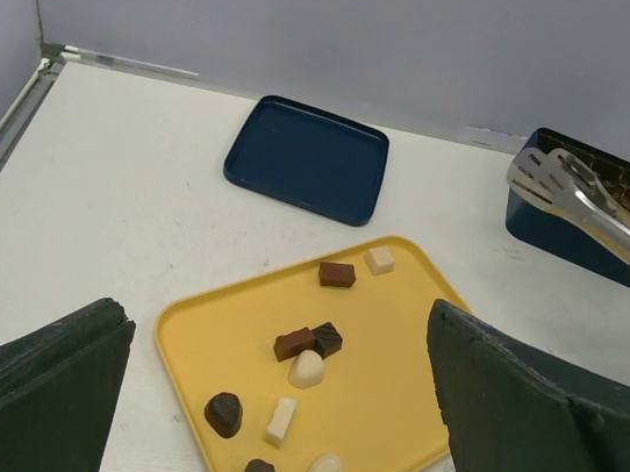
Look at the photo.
Looking down the gripper's axis, the fingertips are behind the yellow tray at column 366, row 417 by 8.3 centimeters.
The sideways correction needed to align the end effector with the yellow tray at column 366, row 417 is 7.1 centimeters to the right.
